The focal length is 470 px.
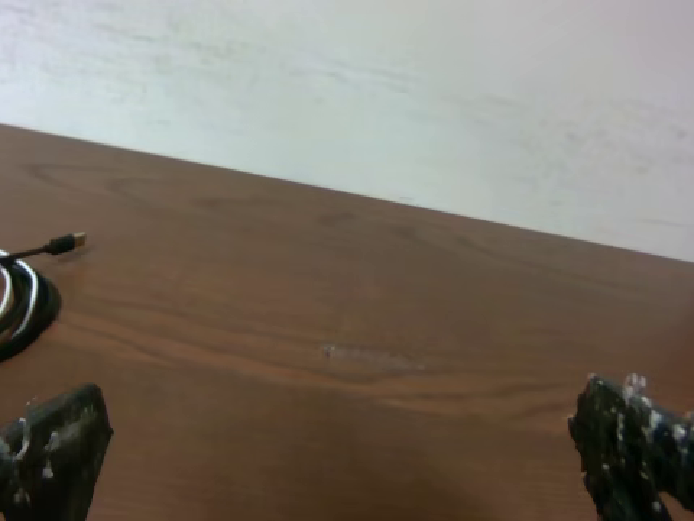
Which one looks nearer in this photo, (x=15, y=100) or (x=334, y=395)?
(x=334, y=395)

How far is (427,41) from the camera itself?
0.531 m

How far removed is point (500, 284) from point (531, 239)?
5.86 inches

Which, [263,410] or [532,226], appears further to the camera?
[532,226]

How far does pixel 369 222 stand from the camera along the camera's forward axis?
0.562 metres

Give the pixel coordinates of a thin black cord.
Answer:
[19, 253]

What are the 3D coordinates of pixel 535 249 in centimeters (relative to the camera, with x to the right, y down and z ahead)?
(23.6, -1.4, 59.4)

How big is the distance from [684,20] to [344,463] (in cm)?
58.0

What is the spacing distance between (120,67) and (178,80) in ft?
0.231

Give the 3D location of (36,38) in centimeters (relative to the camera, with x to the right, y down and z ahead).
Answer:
(-36.6, -26.2, 53.4)

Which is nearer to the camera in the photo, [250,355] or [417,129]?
[250,355]

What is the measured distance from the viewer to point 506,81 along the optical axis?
55.1cm

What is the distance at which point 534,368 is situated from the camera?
395 millimetres

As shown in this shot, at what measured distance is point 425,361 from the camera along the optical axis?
373 mm

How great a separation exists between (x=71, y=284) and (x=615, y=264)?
23.97 inches

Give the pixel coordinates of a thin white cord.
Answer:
[7,288]

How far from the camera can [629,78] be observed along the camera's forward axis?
1.795 feet

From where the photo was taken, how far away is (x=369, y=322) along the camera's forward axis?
40.1cm

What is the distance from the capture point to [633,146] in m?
0.587
